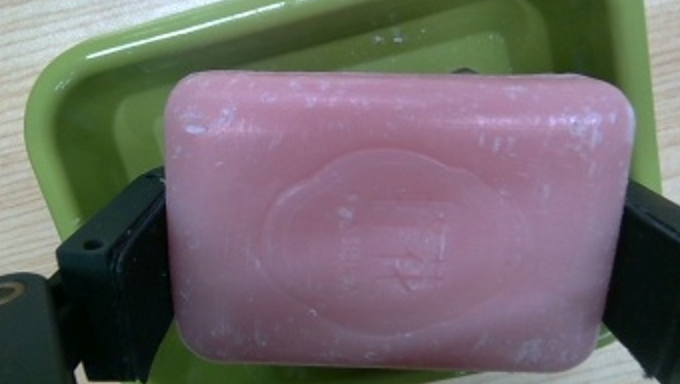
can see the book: nope
